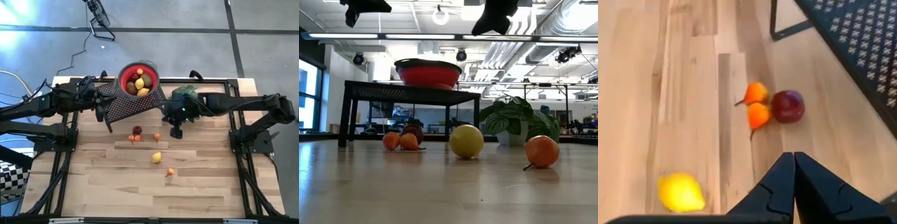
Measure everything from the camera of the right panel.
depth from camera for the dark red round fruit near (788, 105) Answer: 12.9 inches
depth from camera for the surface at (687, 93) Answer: 15.4 inches
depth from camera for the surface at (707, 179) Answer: 13.2 inches
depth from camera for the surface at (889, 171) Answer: 12.5 inches
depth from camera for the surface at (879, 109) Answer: 8.5 inches
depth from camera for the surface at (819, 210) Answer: 2.6 inches
